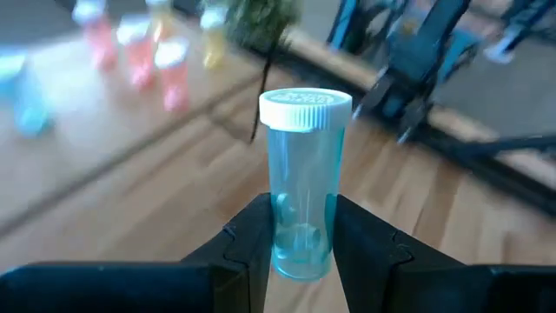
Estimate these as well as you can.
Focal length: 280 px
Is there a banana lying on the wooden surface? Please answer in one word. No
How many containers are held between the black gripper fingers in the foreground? One container
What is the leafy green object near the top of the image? A plant
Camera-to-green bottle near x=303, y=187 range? approximately 0.087 m
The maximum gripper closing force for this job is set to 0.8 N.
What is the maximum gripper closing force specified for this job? 0.8 N
